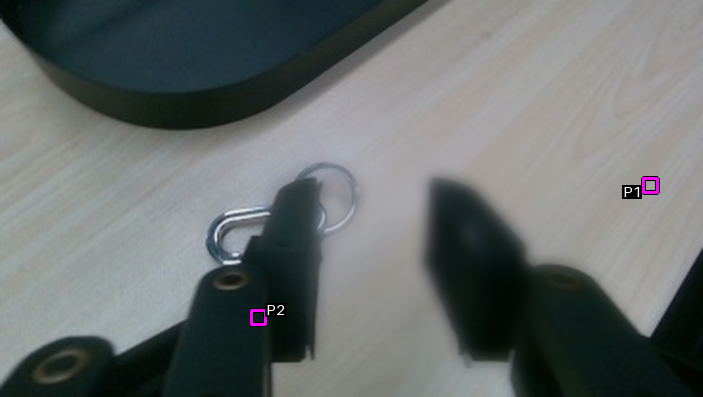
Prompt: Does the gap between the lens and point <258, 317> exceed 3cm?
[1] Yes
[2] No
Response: [1]

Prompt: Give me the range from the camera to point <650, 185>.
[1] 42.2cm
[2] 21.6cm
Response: [2]

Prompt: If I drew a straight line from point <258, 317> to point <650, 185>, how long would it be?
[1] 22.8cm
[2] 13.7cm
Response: [1]

